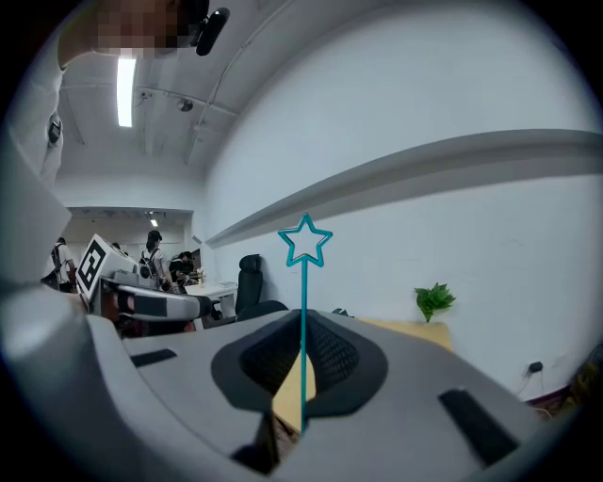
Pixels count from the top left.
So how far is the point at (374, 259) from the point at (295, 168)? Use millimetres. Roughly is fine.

706mm.

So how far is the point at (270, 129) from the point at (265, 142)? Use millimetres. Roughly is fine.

127mm.

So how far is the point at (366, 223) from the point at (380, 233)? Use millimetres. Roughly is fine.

93mm.

